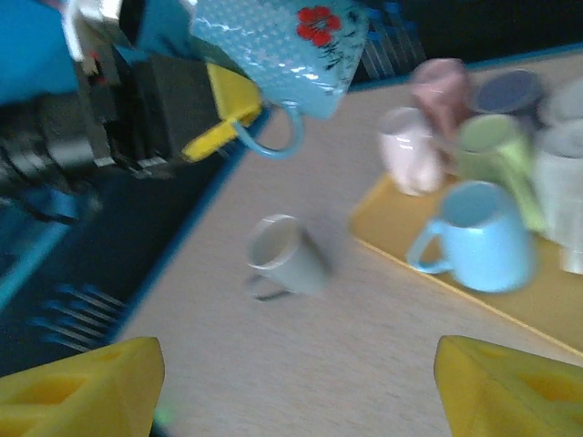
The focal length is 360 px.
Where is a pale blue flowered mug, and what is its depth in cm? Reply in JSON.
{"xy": [282, 45], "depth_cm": 21.6}
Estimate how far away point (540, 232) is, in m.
0.36
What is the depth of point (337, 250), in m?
0.52
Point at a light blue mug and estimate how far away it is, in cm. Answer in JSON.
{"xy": [487, 242], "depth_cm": 30.8}
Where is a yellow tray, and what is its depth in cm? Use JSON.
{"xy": [388, 223], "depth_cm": 49.4}
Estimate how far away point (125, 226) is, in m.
0.76
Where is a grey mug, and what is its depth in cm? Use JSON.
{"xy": [290, 259], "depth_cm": 42.2}
